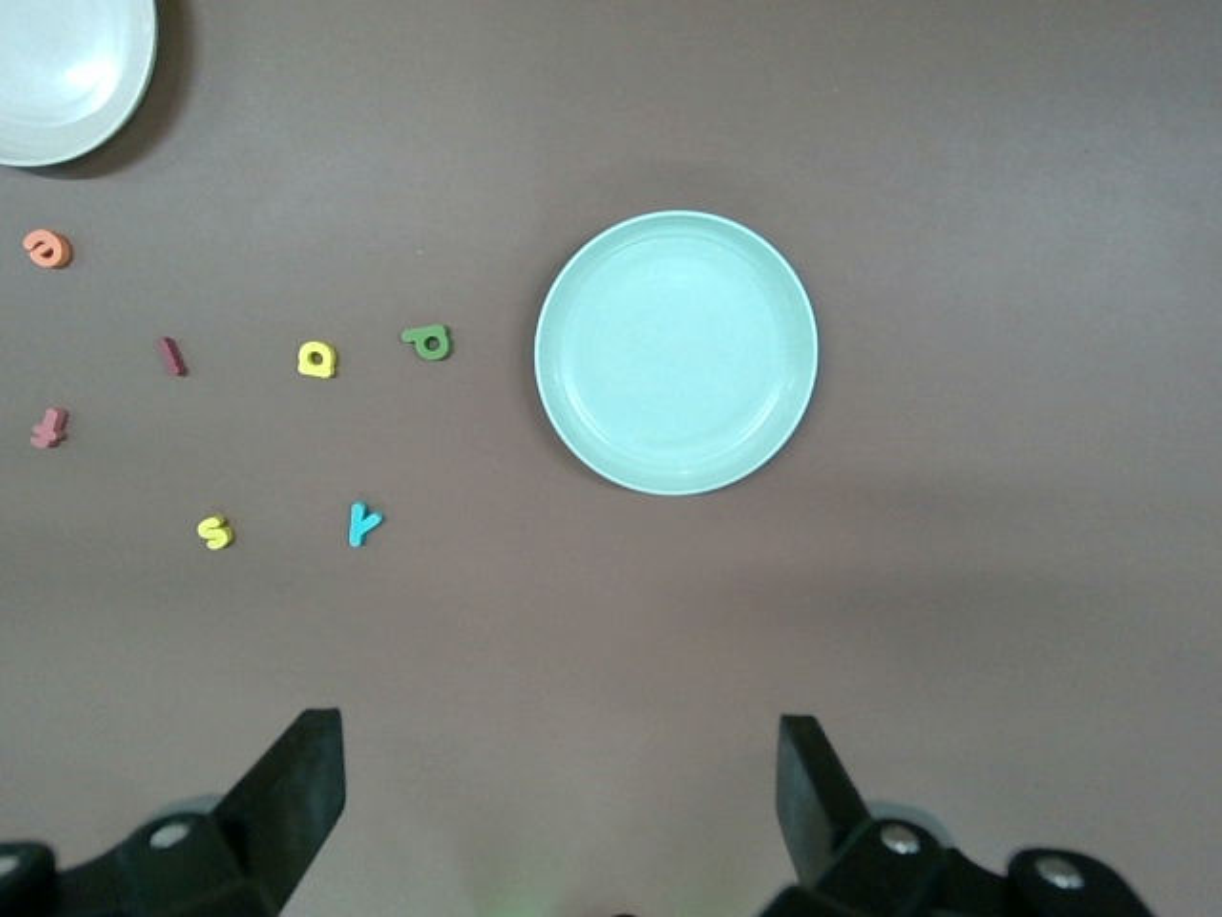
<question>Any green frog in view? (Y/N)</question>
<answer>N</answer>
